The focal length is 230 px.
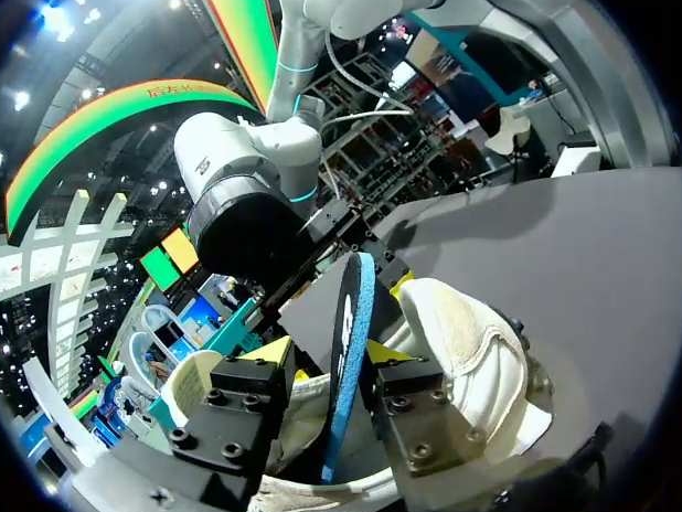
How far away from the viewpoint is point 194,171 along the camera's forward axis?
0.20 metres

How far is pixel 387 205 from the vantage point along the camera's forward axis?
2.37 meters

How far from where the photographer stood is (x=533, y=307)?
0.472 ft

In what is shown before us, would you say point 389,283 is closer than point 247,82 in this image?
Yes

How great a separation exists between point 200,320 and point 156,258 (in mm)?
2349

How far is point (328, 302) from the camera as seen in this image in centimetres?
59.6

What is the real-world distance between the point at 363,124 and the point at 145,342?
622.4 centimetres

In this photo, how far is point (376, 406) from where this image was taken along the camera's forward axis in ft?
0.24

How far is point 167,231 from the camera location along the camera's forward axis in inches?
232.42

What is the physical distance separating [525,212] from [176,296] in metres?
7.67

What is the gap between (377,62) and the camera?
2022mm

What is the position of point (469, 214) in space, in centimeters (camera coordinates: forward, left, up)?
(37.6, -23.5, 7.5)

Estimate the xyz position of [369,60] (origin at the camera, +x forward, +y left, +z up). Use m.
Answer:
(2.001, -0.344, 2.282)

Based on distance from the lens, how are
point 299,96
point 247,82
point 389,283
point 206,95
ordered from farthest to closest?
point 247,82, point 206,95, point 299,96, point 389,283

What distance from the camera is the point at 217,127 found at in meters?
0.23

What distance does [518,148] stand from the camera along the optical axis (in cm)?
139.6

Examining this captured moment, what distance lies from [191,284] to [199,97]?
16.757 ft

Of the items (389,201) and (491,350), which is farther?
(389,201)

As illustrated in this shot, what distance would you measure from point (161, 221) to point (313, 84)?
636.5 centimetres

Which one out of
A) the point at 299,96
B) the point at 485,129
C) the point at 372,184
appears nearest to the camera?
the point at 299,96

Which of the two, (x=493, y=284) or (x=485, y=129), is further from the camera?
(x=485, y=129)

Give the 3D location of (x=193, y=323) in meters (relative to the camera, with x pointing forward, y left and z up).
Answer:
(5.556, 4.220, -1.966)

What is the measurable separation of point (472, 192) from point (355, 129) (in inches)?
81.66
